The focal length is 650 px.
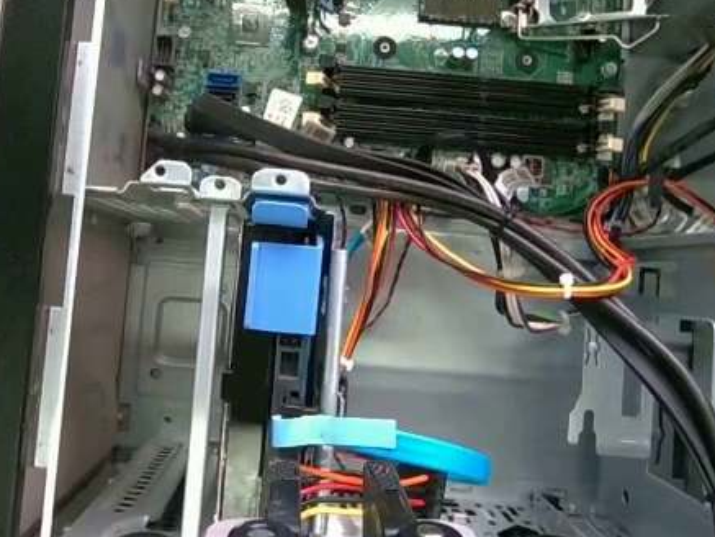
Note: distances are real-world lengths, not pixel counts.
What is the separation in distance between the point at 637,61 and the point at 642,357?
188 mm

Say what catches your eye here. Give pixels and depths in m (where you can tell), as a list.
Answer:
- drive cage (162, 323): 0.337 m
- light-blue data cable (380, 447)
- disk (280, 306): 0.190 m

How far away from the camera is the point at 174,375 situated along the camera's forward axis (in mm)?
337

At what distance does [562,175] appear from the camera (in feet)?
1.14

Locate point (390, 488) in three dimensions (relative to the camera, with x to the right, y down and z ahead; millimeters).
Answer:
(7, 47, 141)

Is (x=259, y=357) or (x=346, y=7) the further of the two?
(x=346, y=7)

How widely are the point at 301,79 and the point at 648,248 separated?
0.611ft

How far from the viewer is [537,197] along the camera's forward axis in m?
0.34

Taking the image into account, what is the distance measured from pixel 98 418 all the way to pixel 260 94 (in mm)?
178

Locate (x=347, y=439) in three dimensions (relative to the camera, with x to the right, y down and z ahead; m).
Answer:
(-0.003, 0.047, 0.184)

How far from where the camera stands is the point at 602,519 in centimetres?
34.0

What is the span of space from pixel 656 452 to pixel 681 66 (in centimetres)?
20.5

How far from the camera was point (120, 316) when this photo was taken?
32.3 cm

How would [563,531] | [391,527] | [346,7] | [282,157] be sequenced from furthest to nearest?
[346,7], [563,531], [282,157], [391,527]

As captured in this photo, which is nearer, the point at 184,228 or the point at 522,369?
the point at 184,228

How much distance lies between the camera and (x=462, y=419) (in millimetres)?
357

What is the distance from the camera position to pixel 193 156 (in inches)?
10.87

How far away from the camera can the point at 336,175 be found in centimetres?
26.2
